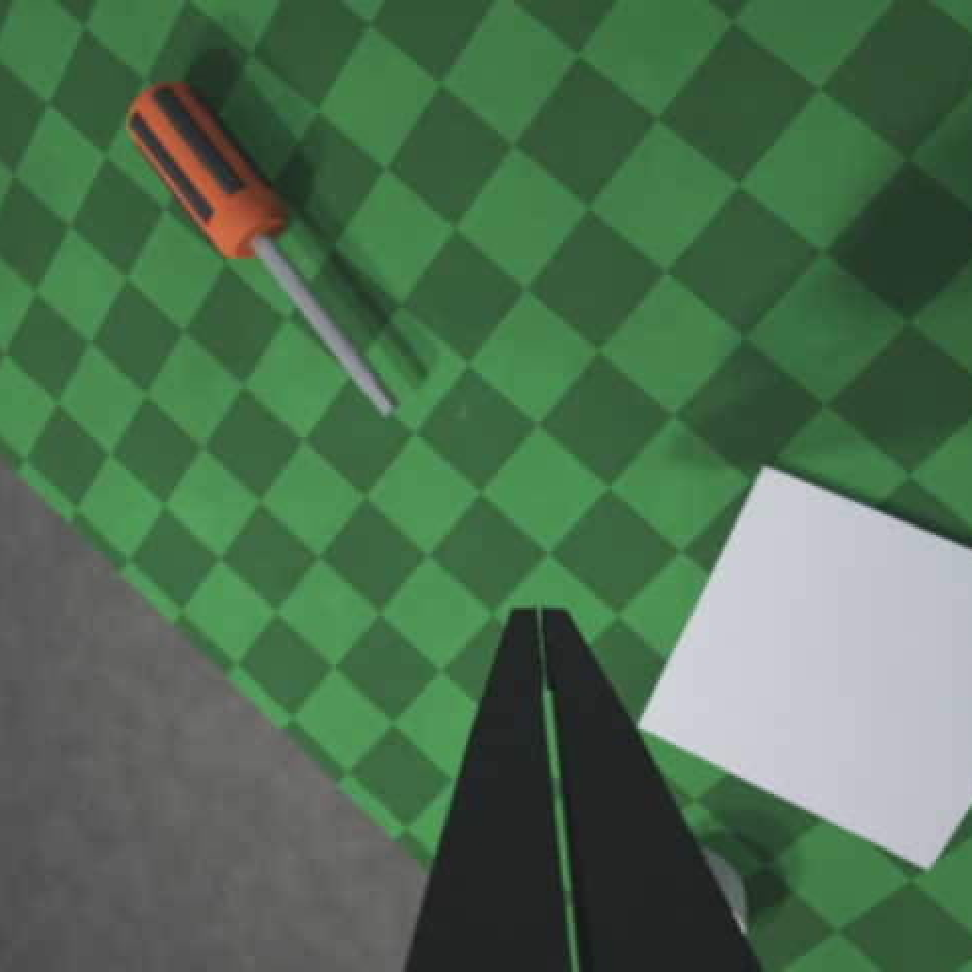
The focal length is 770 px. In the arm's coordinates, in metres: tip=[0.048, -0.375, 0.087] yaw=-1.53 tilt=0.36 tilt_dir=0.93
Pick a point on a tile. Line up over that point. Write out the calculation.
Tile: at (861, 663)
Spot straight below the gripper: (579, 552)
Error right in the image ≈ 0.083 m
Error up in the image ≈ -0.024 m
Image right, in the arm's axes = (cos(yaw), sin(yaw)) = (cos(-1.53), sin(-1.53)) = (0.041, -0.999)
Image up, in the arm's axes = (-sin(yaw), cos(yaw)) = (0.999, 0.041)
Move = error right · image right + error up · image up = 0.083 · (0.041, -0.999) + (-0.024) · (0.999, 0.041) = (-0.021, -0.084) m
New position = tip + move = (0.048, -0.375) + (-0.021, -0.084) = (0.027, -0.459) m
Distance to move = √((-0.021)² + (-0.084)²) = 0.087 m
Lined up already (within 0.02 m)? 0.087 ≥ 0.02, so no
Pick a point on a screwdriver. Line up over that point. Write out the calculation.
Screwdriver: at (235, 207)
Spot straight below the gripper: (579, 552)
Error right in the image ≈ -0.102 m
Error up in the image ≈ 0.103 m
Image right, in the arm's axes = (cos(yaw), sin(yaw)) = (cos(-1.53), sin(-1.53)) = (0.041, -0.999)
Image up, in the arm's axes = (-sin(yaw), cos(yaw)) = (0.999, 0.041)
Move = error right · image right + error up · image up = -0.102 · (0.041, -0.999) + 0.103 · (0.999, 0.041) = (0.099, 0.106) m
New position = tip + move = (0.048, -0.375) + (0.099, 0.106) = (0.147, -0.269) m
Distance to move = √(0.099² + 0.106²) = 0.145 m
Lined up already (within 0.02 m)? 0.145 ≥ 0.02, so no
